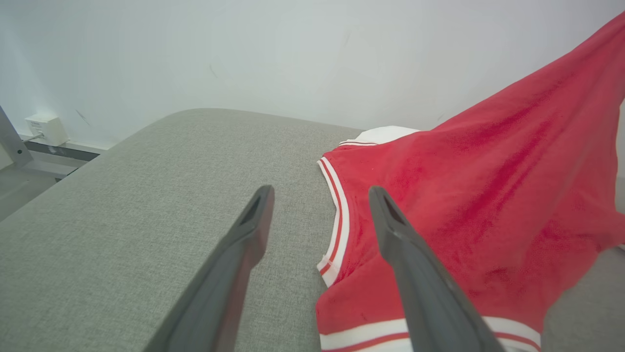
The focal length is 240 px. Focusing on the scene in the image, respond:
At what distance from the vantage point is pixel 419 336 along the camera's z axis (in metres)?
0.062

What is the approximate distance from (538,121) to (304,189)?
25.1 centimetres

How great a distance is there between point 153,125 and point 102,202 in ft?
0.698

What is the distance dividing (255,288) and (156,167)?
20.3 centimetres

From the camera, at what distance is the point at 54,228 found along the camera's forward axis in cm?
20.4

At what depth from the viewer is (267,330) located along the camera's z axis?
0.157m

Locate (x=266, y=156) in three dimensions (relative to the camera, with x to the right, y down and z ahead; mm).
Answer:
(-60, -39, 310)

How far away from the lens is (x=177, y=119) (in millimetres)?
410

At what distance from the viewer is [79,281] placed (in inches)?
6.63

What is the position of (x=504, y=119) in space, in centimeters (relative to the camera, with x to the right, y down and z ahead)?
(20.9, -7.3, 24.9)

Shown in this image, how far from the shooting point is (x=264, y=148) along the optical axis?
327 millimetres

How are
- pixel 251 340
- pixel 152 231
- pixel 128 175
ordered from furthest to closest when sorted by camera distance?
1. pixel 128 175
2. pixel 152 231
3. pixel 251 340

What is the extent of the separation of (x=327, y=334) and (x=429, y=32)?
59.0 cm

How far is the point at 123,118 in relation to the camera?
687 mm

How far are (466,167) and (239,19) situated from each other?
0.553 meters

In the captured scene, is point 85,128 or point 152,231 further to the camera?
point 85,128

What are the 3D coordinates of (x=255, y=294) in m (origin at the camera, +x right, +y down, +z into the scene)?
(-0.042, 0.080, 0.173)

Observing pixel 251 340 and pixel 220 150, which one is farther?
pixel 220 150

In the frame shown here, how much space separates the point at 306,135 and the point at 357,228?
20.5 cm

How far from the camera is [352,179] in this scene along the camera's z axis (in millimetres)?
271

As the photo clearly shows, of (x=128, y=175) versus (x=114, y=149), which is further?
(x=114, y=149)

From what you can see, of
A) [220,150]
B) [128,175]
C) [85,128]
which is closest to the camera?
[128,175]

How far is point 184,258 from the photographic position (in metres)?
0.189
